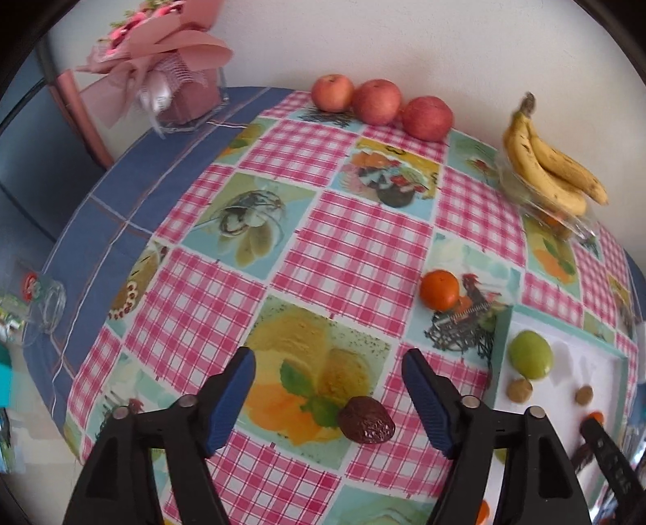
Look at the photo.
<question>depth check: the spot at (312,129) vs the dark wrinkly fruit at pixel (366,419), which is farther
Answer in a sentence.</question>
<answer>The spot at (312,129) is more distant.</answer>
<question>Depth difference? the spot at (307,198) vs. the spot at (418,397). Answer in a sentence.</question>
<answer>That's about 18.1 cm.</answer>
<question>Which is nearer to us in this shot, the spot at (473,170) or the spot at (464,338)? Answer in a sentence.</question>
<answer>The spot at (464,338) sits closer.</answer>
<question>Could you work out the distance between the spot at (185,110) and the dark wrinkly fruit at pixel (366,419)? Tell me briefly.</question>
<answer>49.5 cm</answer>
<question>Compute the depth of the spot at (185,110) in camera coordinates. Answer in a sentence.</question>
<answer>The spot at (185,110) sits about 32.8 cm away.</answer>
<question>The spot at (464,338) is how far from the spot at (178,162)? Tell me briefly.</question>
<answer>About 43.4 cm.</answer>
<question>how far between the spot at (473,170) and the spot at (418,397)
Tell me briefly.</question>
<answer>34.2 cm</answer>
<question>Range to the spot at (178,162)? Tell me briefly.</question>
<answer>Close to 31.9 cm.</answer>
